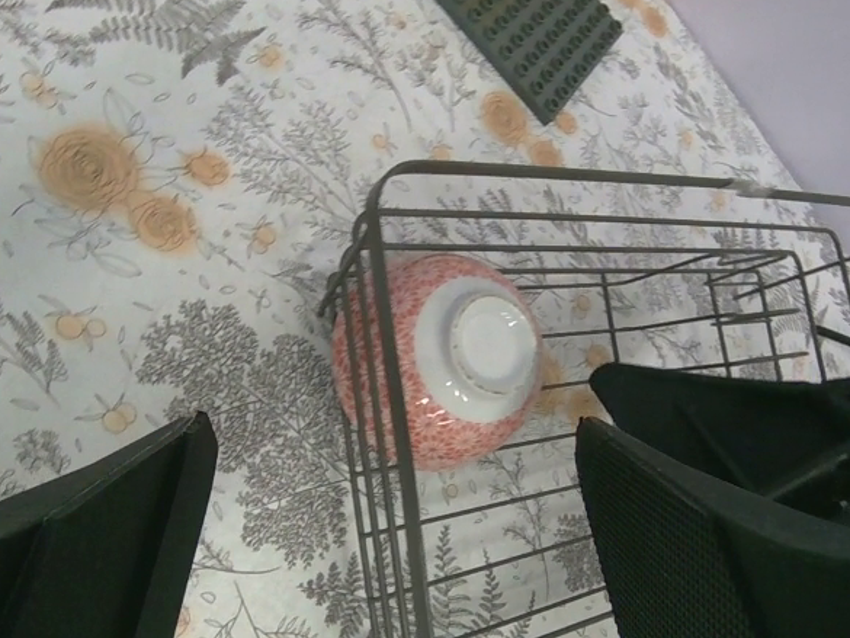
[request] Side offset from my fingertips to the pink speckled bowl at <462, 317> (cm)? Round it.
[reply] right 3 centimeters
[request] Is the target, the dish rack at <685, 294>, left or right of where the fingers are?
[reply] right
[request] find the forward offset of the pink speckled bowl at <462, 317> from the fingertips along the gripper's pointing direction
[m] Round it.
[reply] approximately 0.11 meters
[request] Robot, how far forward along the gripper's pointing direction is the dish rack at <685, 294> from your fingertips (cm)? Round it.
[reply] approximately 26 centimeters
